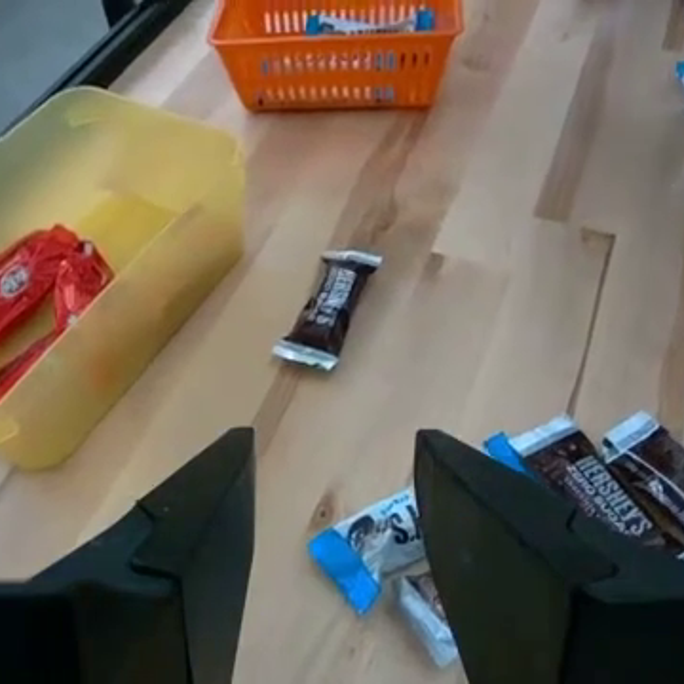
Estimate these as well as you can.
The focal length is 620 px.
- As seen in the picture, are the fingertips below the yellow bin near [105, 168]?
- yes
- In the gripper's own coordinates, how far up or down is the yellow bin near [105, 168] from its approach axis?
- up 0.031m
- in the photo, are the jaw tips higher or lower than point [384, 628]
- higher
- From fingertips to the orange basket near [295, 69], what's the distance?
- 0.331m
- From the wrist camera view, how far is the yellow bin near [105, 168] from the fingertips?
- 0.314m
